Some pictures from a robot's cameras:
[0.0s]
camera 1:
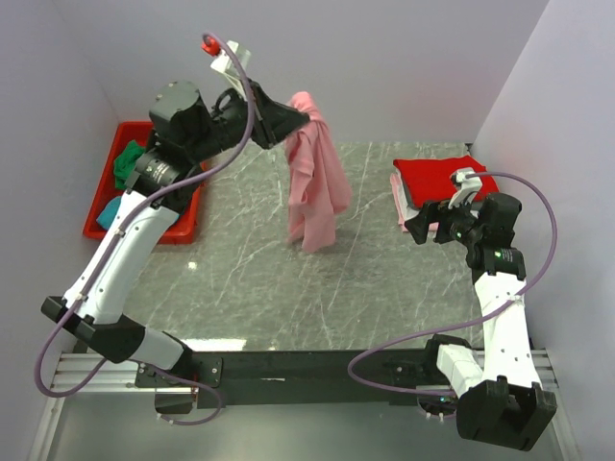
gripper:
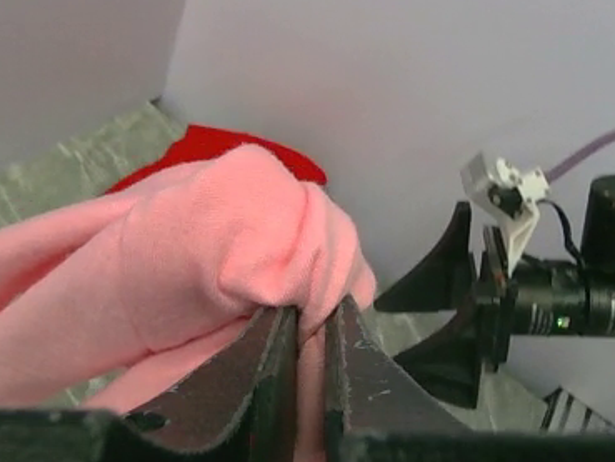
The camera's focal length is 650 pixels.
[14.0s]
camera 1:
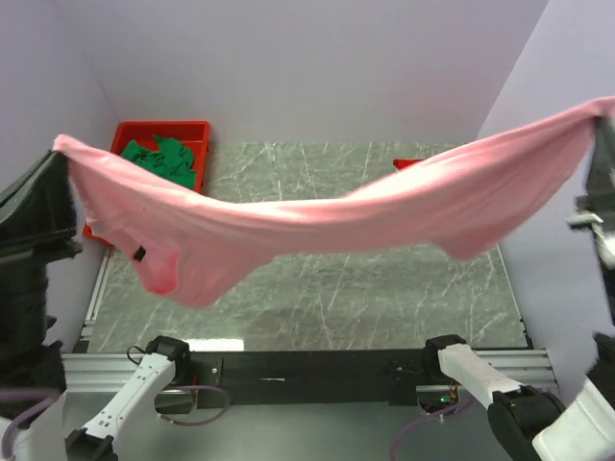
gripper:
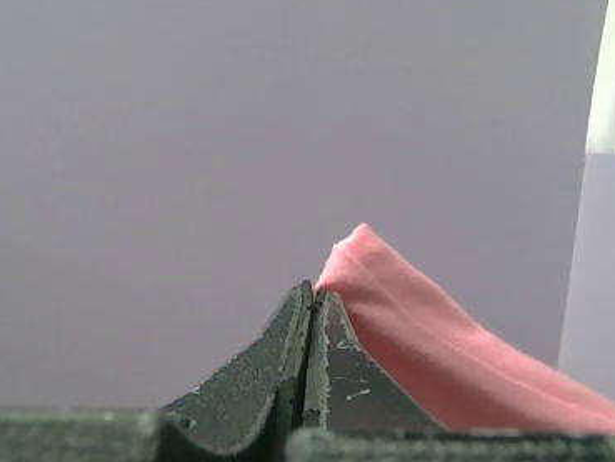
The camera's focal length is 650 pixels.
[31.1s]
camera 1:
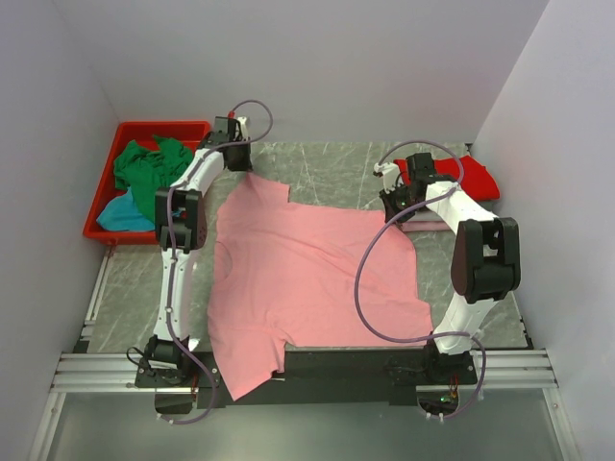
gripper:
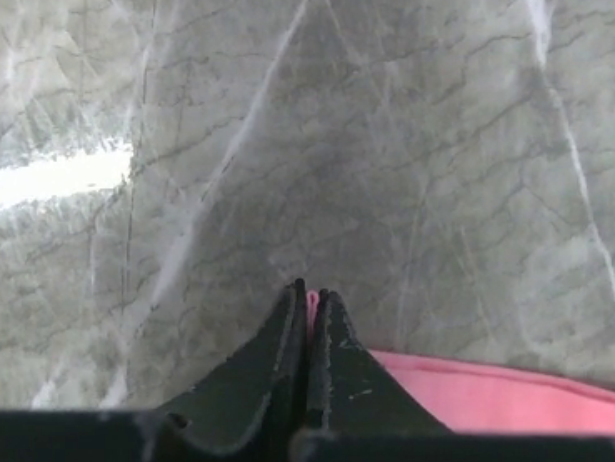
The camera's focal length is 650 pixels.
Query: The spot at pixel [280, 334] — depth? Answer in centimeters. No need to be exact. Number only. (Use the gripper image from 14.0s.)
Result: 11
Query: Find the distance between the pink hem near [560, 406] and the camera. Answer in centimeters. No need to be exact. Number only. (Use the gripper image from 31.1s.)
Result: 18
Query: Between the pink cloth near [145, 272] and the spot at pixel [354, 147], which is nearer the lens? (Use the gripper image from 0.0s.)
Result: pink cloth near [145, 272]
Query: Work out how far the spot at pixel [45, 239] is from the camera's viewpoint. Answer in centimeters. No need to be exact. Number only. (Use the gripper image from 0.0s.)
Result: 16
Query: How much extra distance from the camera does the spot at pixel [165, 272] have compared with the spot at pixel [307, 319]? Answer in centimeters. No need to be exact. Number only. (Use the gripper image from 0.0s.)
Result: 2
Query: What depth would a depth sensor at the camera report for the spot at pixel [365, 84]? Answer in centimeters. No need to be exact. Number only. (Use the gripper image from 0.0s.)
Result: 80
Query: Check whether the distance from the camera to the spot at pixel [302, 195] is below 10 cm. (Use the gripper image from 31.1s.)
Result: No
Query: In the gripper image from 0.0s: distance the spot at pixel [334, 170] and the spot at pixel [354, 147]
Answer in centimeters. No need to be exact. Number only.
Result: 5
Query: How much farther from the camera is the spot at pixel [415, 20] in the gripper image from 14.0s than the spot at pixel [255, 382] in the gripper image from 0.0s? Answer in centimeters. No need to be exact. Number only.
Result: 87
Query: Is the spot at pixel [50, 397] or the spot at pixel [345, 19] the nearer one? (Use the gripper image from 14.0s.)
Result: spot at pixel [50, 397]
